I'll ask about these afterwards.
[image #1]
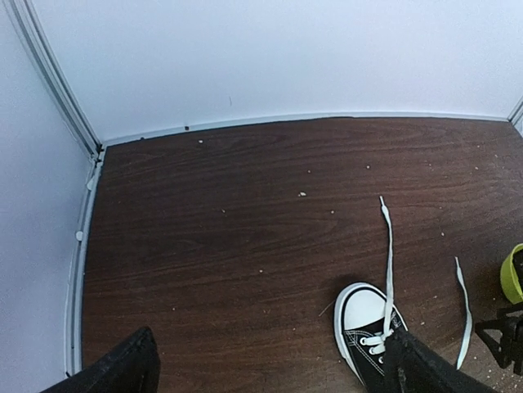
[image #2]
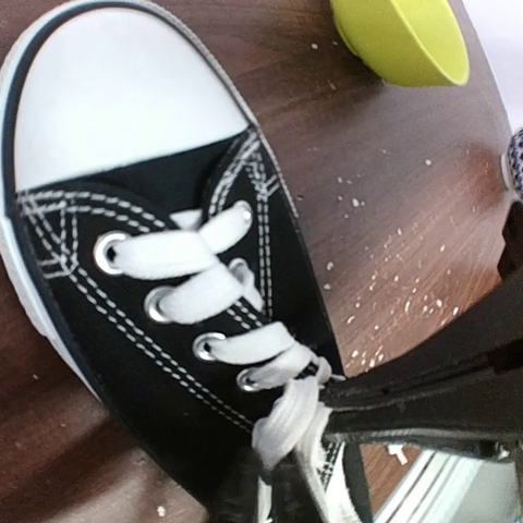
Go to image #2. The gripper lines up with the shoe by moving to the left.
